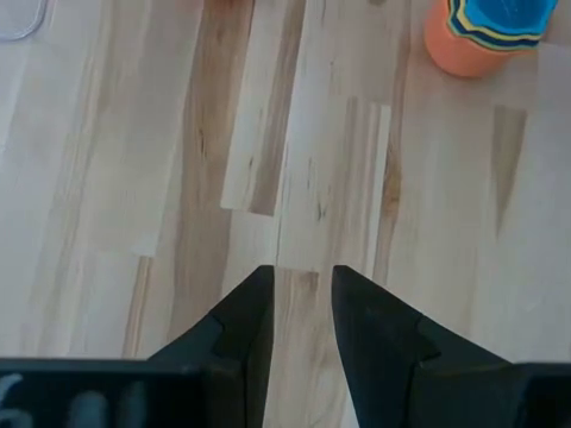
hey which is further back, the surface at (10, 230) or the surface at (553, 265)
surface at (553, 265)
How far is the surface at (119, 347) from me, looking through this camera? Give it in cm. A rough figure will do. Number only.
29
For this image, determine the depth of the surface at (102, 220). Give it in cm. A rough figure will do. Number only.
30
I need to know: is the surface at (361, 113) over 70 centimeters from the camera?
No.
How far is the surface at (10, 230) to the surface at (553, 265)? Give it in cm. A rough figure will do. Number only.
45
